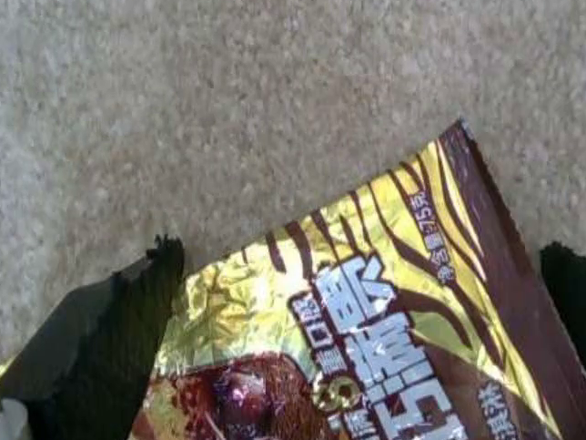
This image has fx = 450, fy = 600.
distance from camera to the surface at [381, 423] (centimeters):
11
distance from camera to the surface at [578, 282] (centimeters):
10
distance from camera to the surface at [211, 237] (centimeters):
13
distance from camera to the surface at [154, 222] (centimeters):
13
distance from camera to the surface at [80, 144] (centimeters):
13
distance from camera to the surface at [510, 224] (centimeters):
11
